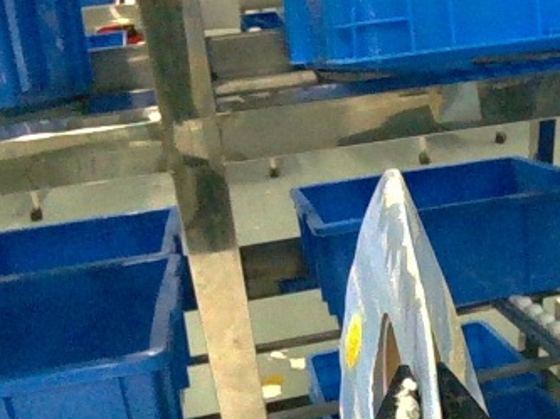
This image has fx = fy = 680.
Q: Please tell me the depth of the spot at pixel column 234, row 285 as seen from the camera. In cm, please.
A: 52.0
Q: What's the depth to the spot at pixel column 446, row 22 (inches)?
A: 18.4
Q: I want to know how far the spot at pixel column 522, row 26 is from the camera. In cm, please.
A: 47.1
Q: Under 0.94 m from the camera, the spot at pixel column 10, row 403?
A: Yes
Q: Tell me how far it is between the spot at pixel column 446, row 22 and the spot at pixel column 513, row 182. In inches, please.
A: 34.6
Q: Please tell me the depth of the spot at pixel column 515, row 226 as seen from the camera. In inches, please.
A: 40.2
